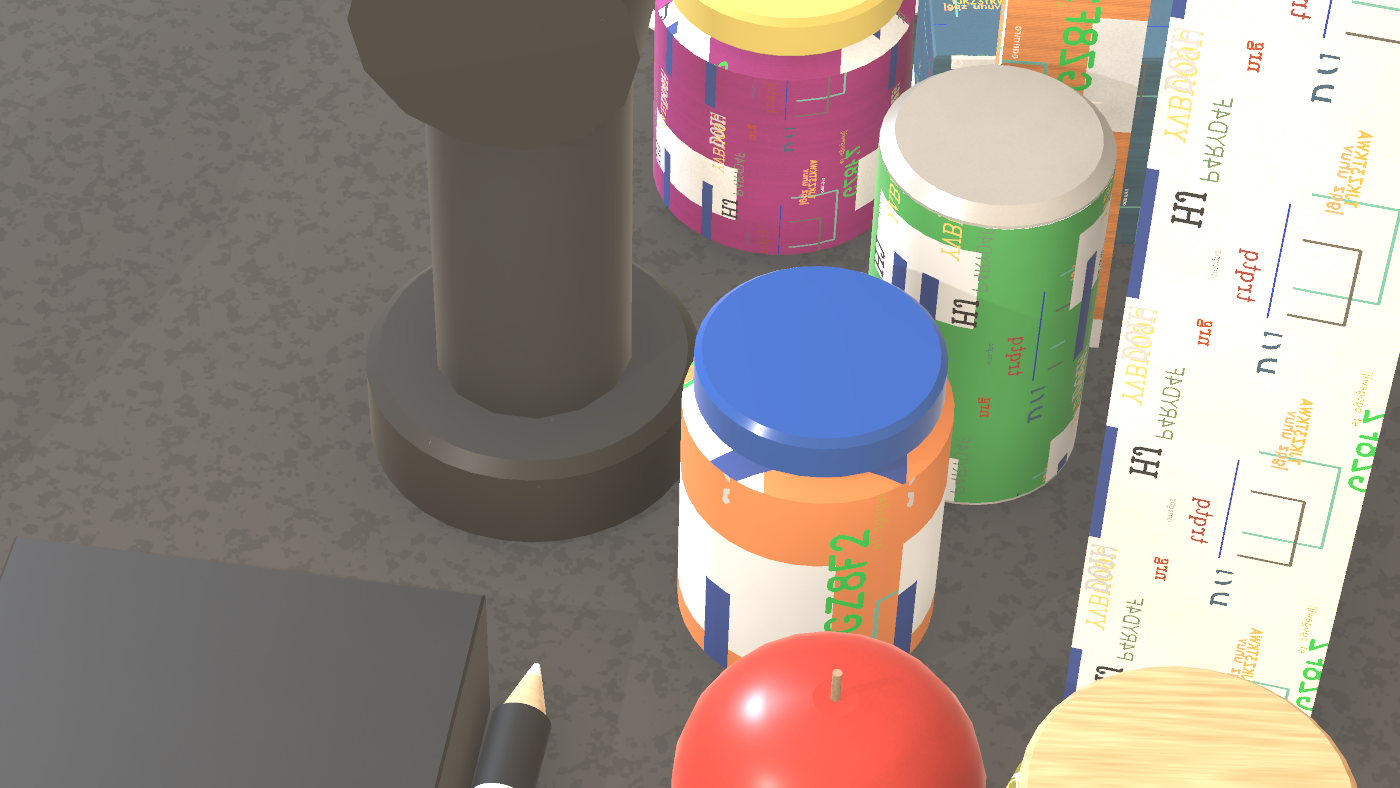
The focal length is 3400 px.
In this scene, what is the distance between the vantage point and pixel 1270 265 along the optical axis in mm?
801

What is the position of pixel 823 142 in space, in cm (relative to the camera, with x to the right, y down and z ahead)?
(3.8, -7.7, 104.1)

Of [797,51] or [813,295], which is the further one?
[797,51]

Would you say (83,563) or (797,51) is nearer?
(83,563)

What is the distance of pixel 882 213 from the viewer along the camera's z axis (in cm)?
95.0

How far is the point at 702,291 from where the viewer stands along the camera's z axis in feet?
3.51

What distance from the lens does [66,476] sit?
1.01 metres

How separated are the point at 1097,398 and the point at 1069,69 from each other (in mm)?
117

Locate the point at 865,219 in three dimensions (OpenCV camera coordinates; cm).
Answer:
(5.2, -5.5, 107.7)

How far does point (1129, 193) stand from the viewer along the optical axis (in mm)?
1071

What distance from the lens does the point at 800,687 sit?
866mm

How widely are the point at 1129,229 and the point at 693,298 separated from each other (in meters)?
0.14

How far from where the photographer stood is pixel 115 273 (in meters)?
1.07

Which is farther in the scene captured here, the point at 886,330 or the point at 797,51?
the point at 797,51

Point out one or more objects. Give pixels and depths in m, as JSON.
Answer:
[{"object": "jar", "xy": [812, 463], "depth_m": 0.888}]

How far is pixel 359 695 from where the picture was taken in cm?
89.2

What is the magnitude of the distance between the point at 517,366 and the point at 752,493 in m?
0.10

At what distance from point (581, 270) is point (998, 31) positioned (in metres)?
0.16
